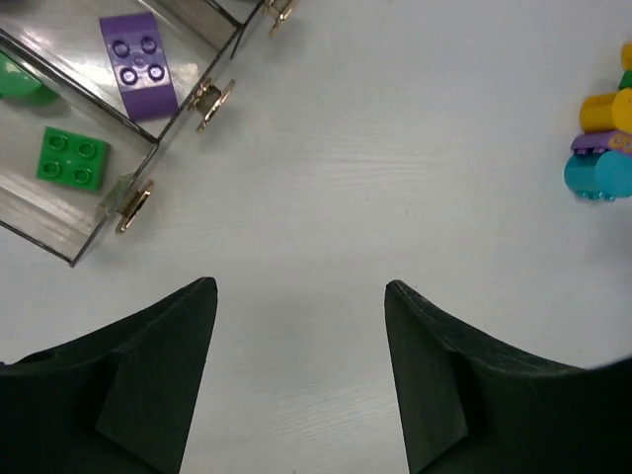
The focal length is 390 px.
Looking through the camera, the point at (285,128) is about 28.6cm away.
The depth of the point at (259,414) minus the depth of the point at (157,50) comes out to 8.2cm.
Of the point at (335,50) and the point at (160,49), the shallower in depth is the point at (160,49).
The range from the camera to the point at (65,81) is 20.2cm.
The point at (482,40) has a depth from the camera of 32.7cm.
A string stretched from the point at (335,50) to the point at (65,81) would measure 18.1cm.
